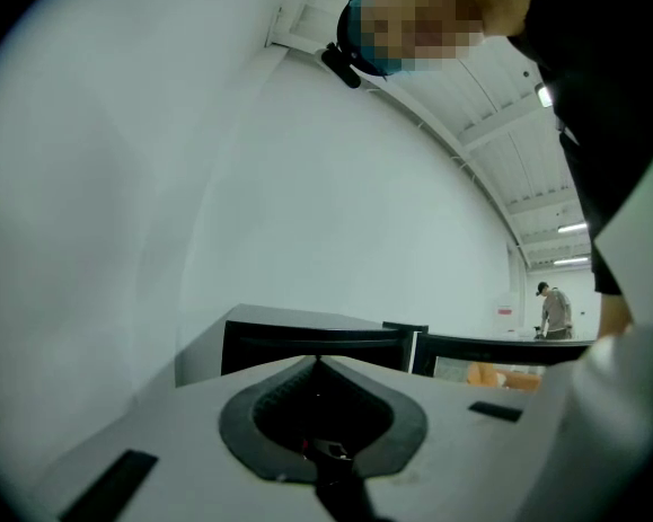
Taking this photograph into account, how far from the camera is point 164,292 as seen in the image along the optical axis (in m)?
0.371

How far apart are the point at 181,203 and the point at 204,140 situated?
25.7cm

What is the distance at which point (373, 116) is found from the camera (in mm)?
875

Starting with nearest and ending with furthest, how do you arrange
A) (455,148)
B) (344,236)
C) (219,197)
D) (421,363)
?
1. (421,363)
2. (219,197)
3. (344,236)
4. (455,148)

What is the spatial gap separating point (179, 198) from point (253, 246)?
287mm

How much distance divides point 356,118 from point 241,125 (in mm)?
635

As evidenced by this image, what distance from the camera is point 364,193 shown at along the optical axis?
76.3 cm

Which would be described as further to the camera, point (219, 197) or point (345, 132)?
point (345, 132)

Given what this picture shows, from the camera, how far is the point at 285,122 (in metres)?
0.620

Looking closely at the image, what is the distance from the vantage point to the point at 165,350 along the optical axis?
34.8cm

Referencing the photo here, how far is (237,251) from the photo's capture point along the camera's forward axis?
0.504 m

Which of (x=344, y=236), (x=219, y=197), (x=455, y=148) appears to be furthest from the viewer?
(x=455, y=148)

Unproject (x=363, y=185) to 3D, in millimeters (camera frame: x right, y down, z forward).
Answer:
(178, -357, 766)

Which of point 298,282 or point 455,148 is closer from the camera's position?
point 298,282

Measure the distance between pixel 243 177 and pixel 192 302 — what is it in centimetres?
45.3

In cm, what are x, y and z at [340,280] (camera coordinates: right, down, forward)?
(5.3, 7.5, 66.0)

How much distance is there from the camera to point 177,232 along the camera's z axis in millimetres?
405

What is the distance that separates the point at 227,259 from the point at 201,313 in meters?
0.189

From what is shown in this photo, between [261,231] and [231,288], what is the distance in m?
0.210

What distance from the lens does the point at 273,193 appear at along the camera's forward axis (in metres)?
0.574

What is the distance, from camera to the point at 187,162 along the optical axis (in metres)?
0.419

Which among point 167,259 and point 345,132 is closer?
point 167,259

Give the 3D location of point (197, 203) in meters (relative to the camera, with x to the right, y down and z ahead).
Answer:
(-0.403, -0.188, 0.442)
